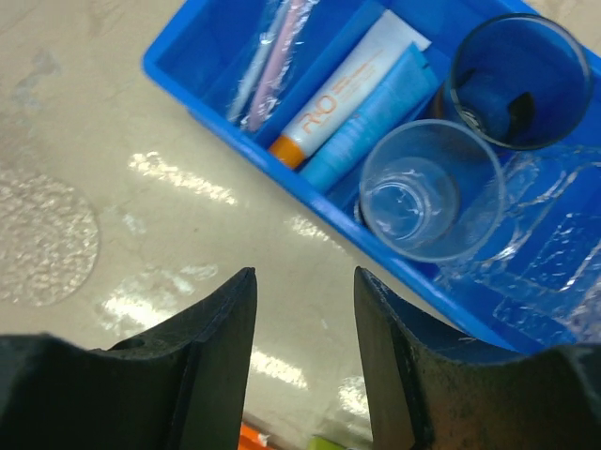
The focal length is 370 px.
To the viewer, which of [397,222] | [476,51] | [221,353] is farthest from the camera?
[397,222]

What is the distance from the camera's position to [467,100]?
29.0cm

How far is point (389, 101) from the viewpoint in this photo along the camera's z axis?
302 mm

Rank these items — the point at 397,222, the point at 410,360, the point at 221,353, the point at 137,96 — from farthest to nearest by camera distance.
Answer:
the point at 137,96
the point at 397,222
the point at 221,353
the point at 410,360

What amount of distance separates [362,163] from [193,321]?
0.827 ft

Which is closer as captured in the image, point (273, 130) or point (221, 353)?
point (221, 353)

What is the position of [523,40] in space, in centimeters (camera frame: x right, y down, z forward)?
(13.5, -12.0, 22.9)

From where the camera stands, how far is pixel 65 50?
34.2cm

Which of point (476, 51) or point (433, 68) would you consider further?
point (433, 68)

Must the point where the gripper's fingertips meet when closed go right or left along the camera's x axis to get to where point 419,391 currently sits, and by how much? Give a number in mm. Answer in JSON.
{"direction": "right", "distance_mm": 20}

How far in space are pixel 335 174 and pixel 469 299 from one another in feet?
0.46

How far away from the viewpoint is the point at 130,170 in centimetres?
33.4

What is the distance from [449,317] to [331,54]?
8.40 inches

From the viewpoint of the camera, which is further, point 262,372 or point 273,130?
point 262,372

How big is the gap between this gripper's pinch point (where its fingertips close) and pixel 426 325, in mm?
70

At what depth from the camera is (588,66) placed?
213 mm

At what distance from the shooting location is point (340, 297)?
1.057ft

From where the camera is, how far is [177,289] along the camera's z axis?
0.33 meters

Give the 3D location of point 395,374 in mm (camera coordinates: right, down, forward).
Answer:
(19, 30, 78)

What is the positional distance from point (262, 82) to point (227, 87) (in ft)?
0.13

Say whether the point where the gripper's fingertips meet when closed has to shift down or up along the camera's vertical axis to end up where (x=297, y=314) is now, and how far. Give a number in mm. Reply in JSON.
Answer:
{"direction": "down", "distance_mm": 55}

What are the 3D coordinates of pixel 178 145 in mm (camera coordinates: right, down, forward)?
(-117, -77, 334)

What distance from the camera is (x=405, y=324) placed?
0.285 ft

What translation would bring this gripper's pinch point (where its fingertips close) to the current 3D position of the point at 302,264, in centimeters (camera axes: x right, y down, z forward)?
(-0.3, 1.2, 17.5)

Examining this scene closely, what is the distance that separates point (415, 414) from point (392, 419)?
1.9cm

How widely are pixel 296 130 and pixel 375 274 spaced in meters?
0.14

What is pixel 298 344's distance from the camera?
321 millimetres
